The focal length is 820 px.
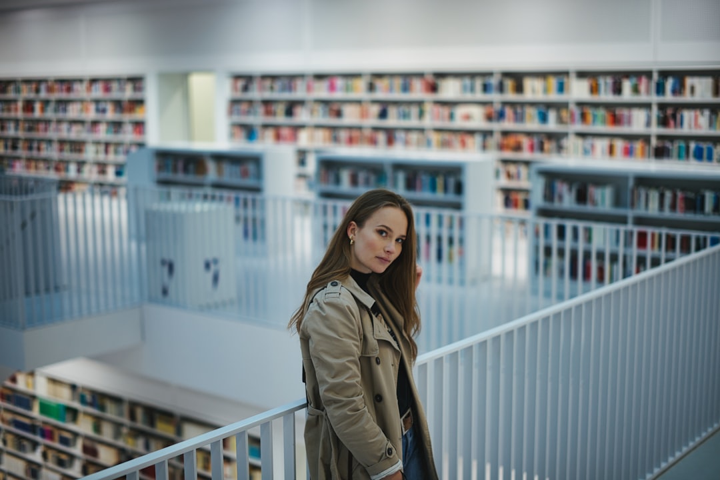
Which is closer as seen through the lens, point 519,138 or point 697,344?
point 697,344

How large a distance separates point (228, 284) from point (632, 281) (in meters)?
4.61

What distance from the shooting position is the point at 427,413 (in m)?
2.41

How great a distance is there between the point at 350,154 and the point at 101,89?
22.7 ft

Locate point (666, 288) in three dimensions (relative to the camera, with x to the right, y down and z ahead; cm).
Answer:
(134, 21, 358)

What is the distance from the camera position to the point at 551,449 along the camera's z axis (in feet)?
9.84

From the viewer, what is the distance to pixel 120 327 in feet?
24.0

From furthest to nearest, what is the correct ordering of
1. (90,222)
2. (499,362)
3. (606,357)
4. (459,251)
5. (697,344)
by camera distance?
1. (90,222)
2. (459,251)
3. (697,344)
4. (606,357)
5. (499,362)

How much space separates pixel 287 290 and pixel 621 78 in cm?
439

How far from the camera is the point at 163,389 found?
28.2ft

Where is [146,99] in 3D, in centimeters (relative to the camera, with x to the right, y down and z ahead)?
(-344, -227, 1316)

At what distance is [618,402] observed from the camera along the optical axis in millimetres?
3279

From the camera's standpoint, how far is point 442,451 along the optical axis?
2.46 metres

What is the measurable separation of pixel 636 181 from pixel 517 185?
88.8 inches

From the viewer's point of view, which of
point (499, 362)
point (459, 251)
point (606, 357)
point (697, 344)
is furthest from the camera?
point (459, 251)

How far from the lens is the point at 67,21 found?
13.9 meters

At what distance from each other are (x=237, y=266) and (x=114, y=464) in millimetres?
2772

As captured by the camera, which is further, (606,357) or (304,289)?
(304,289)

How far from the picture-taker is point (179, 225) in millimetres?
7121

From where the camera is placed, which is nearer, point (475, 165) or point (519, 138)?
point (475, 165)

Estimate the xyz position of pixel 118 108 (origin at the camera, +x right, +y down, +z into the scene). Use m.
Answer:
(-4.07, -2.22, 13.78)

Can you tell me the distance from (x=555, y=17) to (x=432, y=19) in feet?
5.28

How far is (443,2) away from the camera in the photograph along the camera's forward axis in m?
9.70
